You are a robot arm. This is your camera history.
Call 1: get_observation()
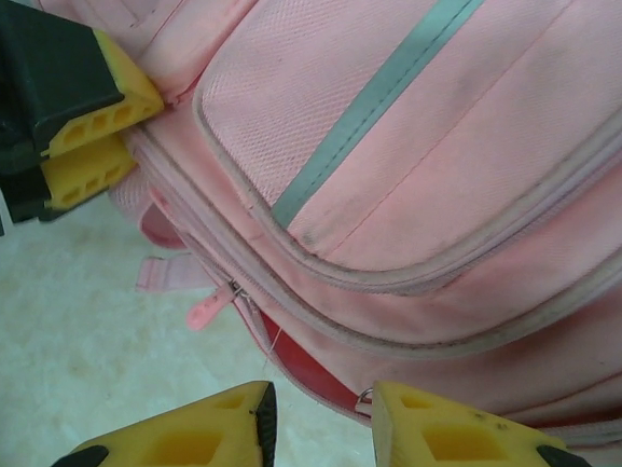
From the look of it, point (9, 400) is 13.3 in from the camera.
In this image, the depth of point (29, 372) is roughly 13.3 in.
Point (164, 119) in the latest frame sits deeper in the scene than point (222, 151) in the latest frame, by 1.3 in.
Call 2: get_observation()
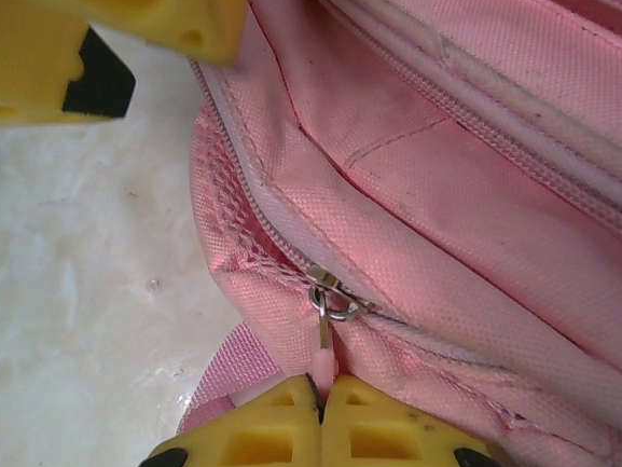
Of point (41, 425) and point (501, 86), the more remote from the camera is point (41, 425).
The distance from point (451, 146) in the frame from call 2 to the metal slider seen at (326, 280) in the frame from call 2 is 1.7 in.
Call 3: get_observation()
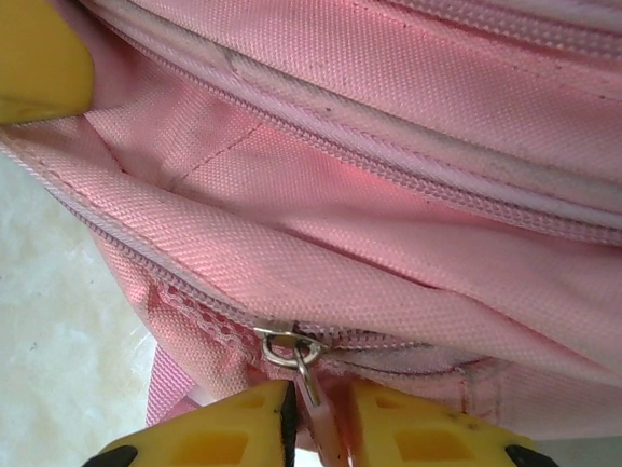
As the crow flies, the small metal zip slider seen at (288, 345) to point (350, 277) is 0.8 in.
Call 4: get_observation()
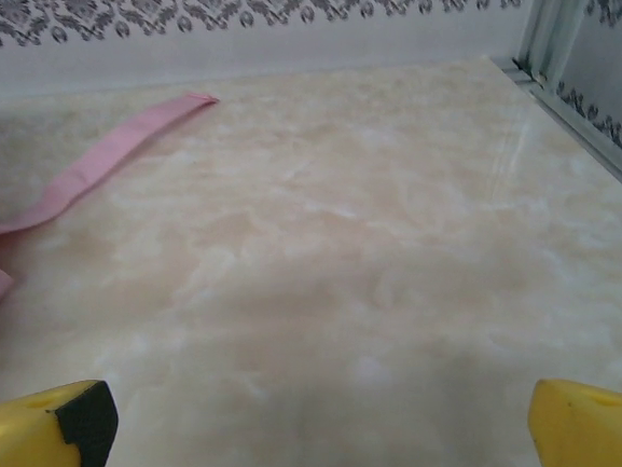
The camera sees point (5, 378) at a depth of 7.5 in.
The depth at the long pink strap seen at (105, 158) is 12.1 in.
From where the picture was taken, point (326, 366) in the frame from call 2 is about 3.3 in away.
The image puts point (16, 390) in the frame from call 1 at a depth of 13.3 in.
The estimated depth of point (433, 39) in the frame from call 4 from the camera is 17.6 in.
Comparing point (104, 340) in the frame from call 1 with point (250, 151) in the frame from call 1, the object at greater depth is point (104, 340) in the frame from call 1.
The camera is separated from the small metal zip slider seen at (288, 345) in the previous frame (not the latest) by 3.2 in.
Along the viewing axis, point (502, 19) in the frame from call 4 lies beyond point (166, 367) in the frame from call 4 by 9.8 in.
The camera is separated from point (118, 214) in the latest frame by 10.7 in.
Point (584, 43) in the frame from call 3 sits 2.6 in from the camera.
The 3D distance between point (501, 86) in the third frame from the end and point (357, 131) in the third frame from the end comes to 1.3 in.
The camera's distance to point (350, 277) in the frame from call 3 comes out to 2.7 in.
